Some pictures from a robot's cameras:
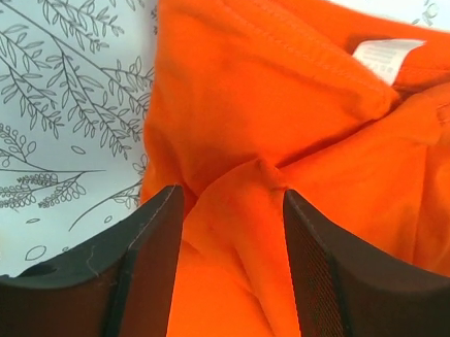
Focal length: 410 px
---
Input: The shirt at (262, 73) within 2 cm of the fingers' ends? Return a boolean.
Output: False
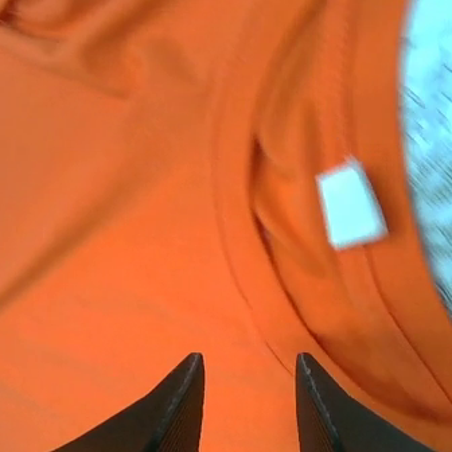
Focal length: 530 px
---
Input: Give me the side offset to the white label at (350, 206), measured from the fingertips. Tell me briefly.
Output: 3.5 cm right, approximately.
